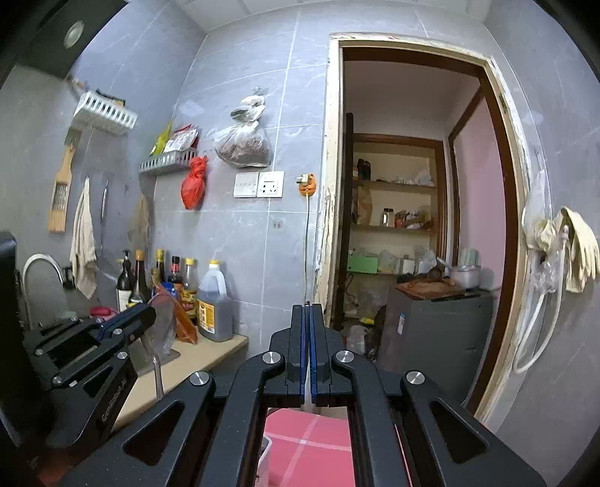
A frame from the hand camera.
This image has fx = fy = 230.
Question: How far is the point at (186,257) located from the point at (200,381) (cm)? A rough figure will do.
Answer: 84 cm

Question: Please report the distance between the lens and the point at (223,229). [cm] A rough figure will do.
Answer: 75 cm

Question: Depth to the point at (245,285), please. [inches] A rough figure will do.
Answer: 29 in

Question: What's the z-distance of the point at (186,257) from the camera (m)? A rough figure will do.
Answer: 0.80 m

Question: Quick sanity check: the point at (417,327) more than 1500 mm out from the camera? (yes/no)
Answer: No

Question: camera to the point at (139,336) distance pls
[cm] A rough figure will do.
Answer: 13 cm

